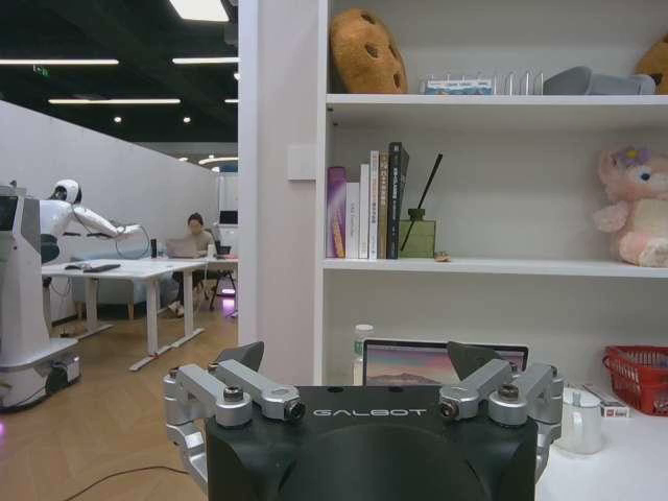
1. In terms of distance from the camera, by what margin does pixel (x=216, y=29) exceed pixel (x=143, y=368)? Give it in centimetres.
around 241 centimetres
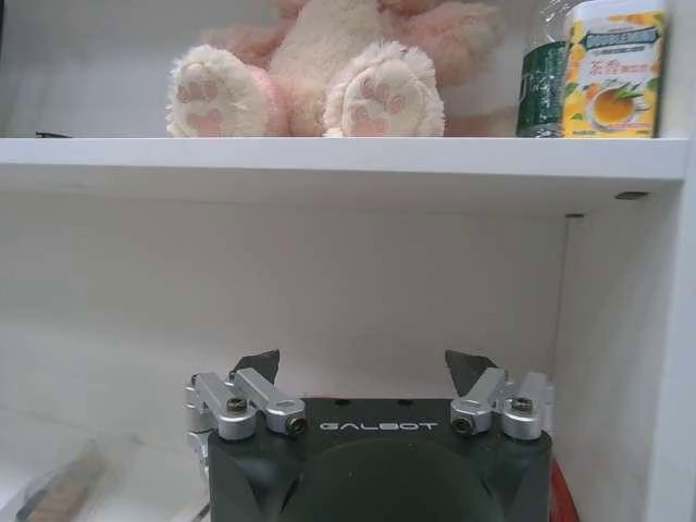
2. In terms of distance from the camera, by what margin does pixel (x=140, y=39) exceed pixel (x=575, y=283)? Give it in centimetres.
around 19 centimetres
